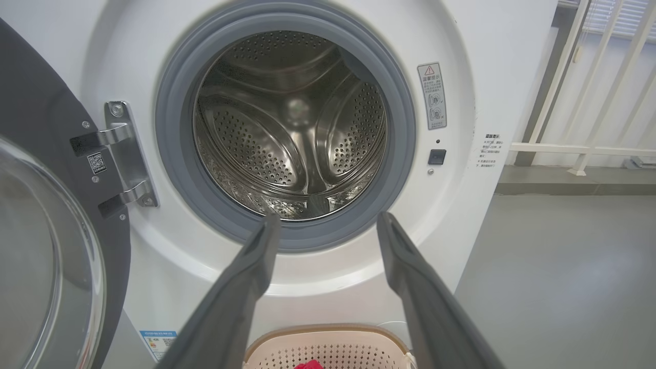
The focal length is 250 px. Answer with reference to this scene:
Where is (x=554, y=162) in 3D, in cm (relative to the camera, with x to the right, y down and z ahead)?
(141.8, -23.0, 153.0)

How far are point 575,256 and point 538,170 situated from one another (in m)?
0.792

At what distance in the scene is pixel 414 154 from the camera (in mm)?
349

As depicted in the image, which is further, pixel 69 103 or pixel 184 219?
pixel 184 219

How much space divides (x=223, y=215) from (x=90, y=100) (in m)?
0.206

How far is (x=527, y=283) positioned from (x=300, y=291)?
2.507ft

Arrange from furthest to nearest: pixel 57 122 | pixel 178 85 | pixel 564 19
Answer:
pixel 564 19 → pixel 178 85 → pixel 57 122

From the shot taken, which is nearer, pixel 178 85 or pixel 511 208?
pixel 178 85

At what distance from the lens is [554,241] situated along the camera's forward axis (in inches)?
38.27

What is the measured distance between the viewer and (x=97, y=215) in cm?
26.0

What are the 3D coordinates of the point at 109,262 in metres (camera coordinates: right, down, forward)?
(-0.254, 0.074, 0.276)

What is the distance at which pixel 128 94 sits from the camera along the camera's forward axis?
11.03 inches

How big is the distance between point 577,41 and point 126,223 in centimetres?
197.3

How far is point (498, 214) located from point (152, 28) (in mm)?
1346

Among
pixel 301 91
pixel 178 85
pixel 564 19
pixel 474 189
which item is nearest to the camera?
pixel 178 85

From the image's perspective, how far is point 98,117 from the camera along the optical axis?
279 mm

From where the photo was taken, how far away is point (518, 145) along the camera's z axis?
4.379ft

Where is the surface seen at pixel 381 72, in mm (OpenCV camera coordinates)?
(61, -148, 290)

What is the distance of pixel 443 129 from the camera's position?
1.093 feet

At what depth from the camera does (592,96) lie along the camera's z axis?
1313 mm

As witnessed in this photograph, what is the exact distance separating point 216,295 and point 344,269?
383 millimetres

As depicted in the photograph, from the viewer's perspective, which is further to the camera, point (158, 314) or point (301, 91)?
point (301, 91)

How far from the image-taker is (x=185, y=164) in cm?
32.6
